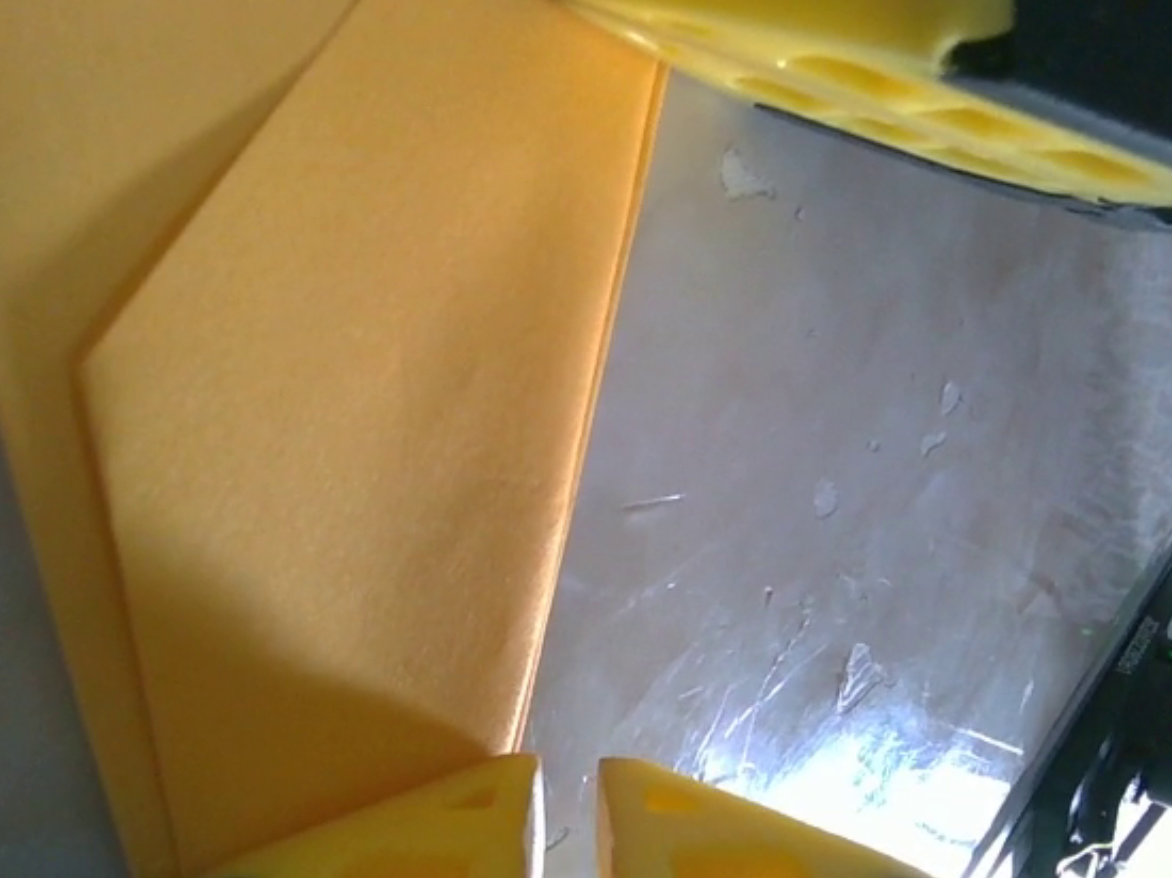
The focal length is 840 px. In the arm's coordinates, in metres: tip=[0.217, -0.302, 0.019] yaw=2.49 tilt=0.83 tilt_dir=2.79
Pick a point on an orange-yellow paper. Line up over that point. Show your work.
Orange-yellow paper: pixel (299, 538)
Where the gripper would land: (532, 778)
Gap right in the picture ≈ -0.027 m
Gap up in the picture ≈ 0.035 m
Picture right, in the arm's axes = (cos(yaw), sin(yaw)) = (cos(2.49), sin(2.49)) = (-0.795, 0.606)
Picture up, in the arm's axes = (-sin(yaw), cos(yaw)) = (-0.606, -0.795)
Move = gap right × picture right + gap up × picture up = -0.027 × (-0.795, 0.606) + 0.035 × (-0.606, -0.795) = (0.000, -0.044) m
Goal = tip + move = (0.217, -0.302) + (0.000, -0.044) = (0.217, -0.346) m
Length of the move = √(0.000² + (-0.044)²) = 0.044 m
Lined up already (within 0.02 m)? 0.044 ≥ 0.02, so no
